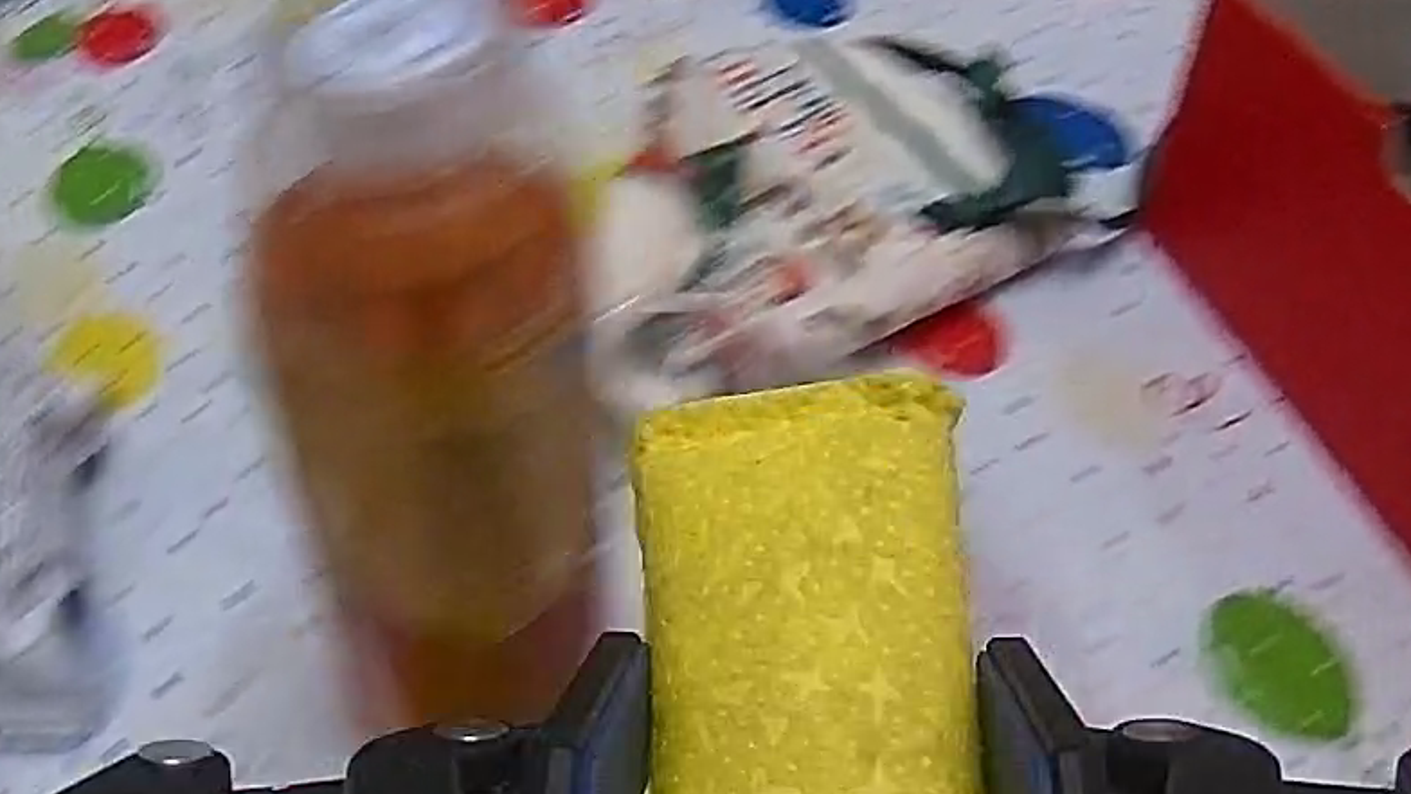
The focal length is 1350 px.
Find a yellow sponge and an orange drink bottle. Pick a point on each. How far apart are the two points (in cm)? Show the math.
Yellow sponge: at (819, 694), depth ~ 13.4 cm
Orange drink bottle: at (432, 369), depth ~ 20.9 cm
Gap in the image plane ~ 6.9 cm
Depth gap = 20.9 - 13.4 = 7.5 cm
Straight-line distance = sqrt(gap in the image plane**2 + depth gap**2) = sqrt(6.9**2 + 7.5**2) = 10.2 cm
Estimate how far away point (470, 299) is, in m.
0.21
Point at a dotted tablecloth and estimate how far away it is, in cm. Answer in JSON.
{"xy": [1188, 406], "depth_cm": 40.4}
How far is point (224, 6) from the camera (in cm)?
51.7
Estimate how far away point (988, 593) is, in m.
0.35
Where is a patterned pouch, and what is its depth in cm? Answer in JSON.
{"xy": [864, 189], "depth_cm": 42.8}
